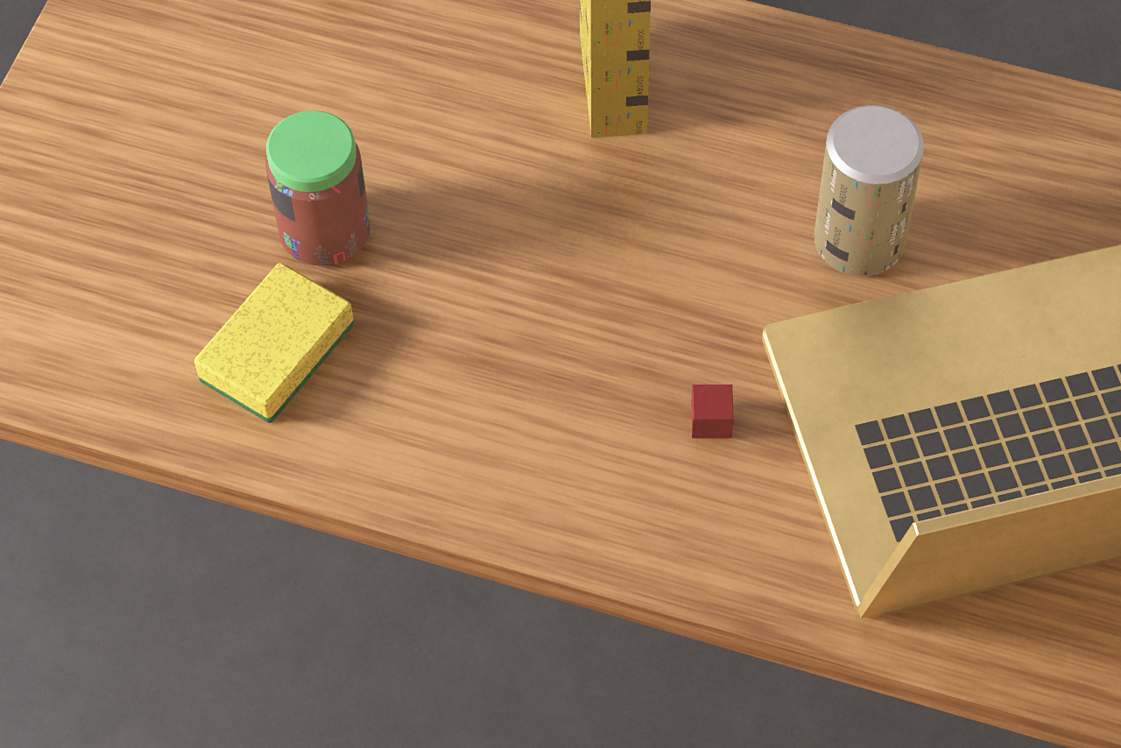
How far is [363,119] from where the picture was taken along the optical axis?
6.040 feet

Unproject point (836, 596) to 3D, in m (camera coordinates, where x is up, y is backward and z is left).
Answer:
(-0.148, -1.635, -0.183)

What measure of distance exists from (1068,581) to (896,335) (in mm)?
212

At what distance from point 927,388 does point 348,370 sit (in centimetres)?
40.3

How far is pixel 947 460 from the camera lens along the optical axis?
167.1 cm

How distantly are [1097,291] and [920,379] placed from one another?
0.486ft

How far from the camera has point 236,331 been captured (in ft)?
5.623

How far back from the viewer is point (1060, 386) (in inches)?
66.91

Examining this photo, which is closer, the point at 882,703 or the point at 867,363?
the point at 867,363

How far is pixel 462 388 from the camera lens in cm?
172.1

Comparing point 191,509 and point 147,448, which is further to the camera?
point 191,509

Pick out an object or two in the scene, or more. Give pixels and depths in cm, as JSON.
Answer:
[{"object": "jar", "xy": [317, 187], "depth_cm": 169.0}, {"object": "sponge", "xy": [274, 342], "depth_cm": 170.9}]

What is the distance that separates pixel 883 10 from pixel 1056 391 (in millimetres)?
1165

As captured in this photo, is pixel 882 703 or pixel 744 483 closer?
pixel 744 483

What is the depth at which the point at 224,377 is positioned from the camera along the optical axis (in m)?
1.695

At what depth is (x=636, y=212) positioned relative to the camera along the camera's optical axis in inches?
70.65

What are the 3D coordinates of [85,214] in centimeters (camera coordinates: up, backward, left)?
(11.7, -180.1, 34.7)

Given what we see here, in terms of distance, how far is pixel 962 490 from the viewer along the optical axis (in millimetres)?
1660
